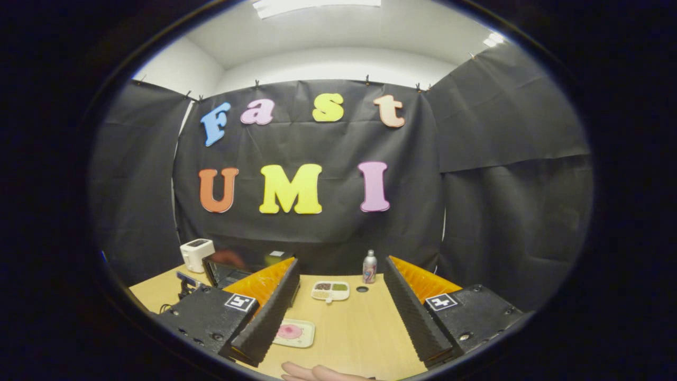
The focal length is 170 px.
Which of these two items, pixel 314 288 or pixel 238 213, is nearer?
pixel 314 288

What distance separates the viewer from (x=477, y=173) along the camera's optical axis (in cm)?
65.0

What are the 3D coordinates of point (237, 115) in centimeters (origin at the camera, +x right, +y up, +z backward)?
(-68.2, 59.5, -87.4)

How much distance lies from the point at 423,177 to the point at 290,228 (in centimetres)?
84.1

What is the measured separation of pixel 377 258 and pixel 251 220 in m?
0.76

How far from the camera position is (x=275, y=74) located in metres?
0.96

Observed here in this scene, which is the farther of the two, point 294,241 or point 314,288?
point 294,241

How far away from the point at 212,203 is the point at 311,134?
2.488ft

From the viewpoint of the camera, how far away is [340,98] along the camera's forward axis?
3.109 feet

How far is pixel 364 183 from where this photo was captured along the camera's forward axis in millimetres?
924

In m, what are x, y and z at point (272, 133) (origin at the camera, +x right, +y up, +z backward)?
(-0.396, 0.408, -0.902)

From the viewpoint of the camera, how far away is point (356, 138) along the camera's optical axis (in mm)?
933

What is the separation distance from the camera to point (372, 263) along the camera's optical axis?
708 millimetres

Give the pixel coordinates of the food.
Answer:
[290,332]

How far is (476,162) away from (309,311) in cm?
107.1

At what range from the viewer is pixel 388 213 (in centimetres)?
92.5

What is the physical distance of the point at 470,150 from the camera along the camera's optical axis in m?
0.68

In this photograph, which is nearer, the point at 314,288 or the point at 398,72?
the point at 314,288
